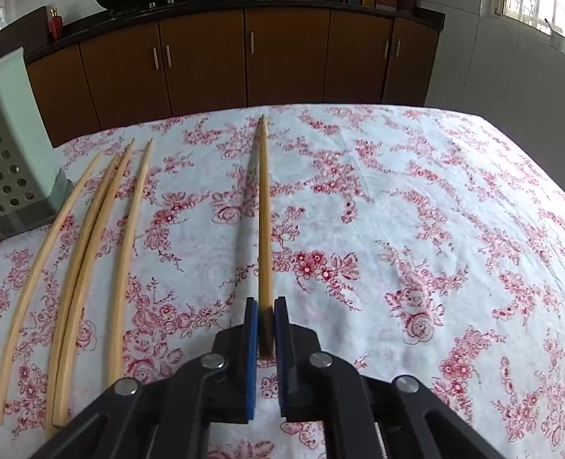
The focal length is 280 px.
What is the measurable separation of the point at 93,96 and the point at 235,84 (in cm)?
68.5

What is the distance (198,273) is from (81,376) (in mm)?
91

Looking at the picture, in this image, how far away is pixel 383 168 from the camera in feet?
0.787

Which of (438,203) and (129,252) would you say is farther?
(438,203)

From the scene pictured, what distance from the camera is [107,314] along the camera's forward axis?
0.130 metres

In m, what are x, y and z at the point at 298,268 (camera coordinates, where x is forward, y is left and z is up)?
(0.160, -0.010, -0.022)

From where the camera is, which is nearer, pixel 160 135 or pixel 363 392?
pixel 363 392

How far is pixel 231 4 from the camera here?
2.970 ft

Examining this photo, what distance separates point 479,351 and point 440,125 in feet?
1.074

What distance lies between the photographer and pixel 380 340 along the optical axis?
0.429 feet

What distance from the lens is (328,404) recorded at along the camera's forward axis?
0.065m

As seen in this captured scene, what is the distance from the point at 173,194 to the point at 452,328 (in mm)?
211

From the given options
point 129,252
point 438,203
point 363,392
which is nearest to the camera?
point 363,392

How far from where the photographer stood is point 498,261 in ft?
0.558

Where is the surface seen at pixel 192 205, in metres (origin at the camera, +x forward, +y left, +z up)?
(0.193, 0.064, 0.017)

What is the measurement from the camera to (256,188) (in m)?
0.210

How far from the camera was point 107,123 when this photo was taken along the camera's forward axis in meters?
1.105

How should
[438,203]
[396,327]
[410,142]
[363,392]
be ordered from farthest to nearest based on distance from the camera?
[410,142]
[438,203]
[396,327]
[363,392]

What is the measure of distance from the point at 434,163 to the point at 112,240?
0.301 meters

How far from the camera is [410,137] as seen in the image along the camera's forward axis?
0.978 ft

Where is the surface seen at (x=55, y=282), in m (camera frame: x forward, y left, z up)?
(0.139, 0.150, -0.034)

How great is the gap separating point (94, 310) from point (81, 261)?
41mm

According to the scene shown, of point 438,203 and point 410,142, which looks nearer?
point 438,203
